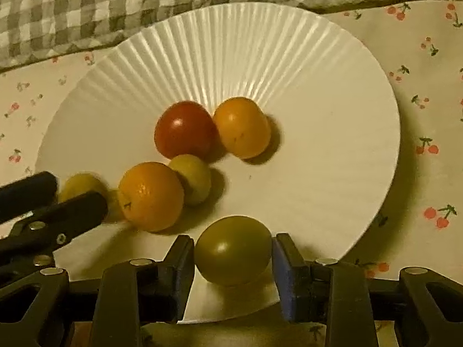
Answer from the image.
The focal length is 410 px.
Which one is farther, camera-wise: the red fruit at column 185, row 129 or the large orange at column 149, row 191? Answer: the red fruit
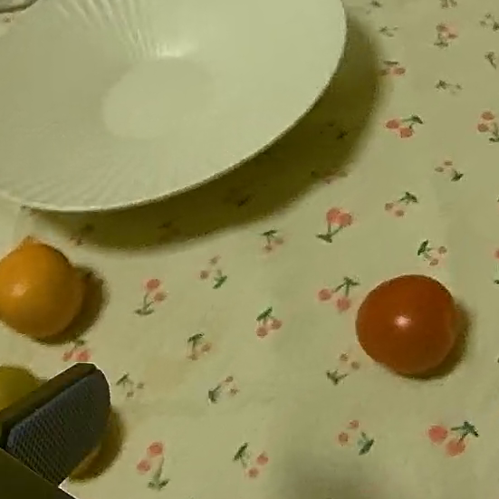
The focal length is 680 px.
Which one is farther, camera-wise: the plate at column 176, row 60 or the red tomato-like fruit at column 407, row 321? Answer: the plate
